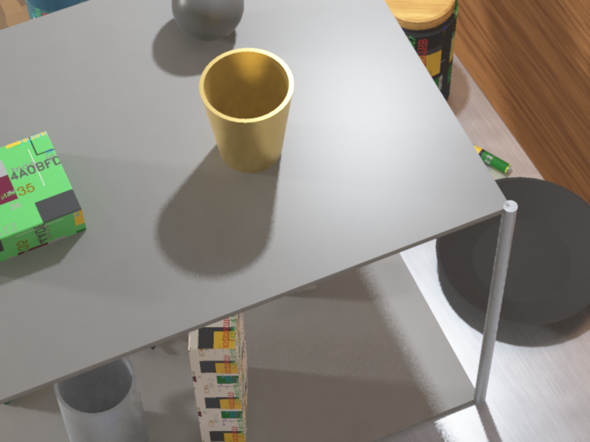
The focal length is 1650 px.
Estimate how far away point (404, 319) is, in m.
1.513
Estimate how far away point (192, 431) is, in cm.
145.5
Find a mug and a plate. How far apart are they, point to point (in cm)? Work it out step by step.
Mug: pixel (100, 398), depth ~ 144.9 cm
Plate: pixel (535, 258), depth ~ 154.8 cm
Difference across the image ~ 41.3 cm
Depth difference = 154.8 - 144.9 = 9.9 cm
Straight-line distance = sqrt(difference across the image**2 + depth difference**2) = sqrt(41.3**2 + 9.9**2) = 42.5 cm
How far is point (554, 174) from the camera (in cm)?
192.3
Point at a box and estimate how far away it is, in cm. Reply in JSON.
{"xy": [220, 379], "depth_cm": 133.1}
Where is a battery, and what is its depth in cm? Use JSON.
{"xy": [493, 160], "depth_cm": 160.4}
